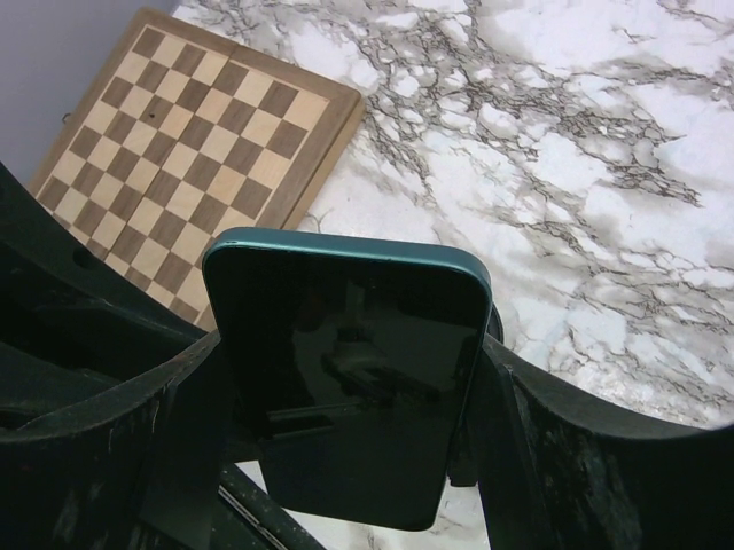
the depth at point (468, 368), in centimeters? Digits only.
12.0
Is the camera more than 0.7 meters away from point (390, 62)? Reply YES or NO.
NO
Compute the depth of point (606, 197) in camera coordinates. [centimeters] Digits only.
35.0
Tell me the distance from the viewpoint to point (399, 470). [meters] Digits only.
0.155
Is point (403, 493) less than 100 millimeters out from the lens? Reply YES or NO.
NO
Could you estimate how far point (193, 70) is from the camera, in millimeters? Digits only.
443
